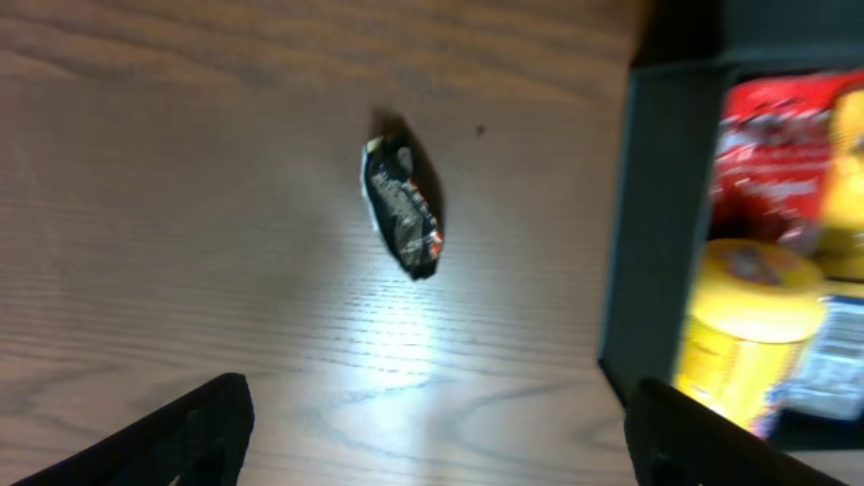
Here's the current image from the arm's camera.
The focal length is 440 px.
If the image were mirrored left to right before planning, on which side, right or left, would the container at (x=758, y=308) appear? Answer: Left.
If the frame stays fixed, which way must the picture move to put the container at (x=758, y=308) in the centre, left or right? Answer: Left.
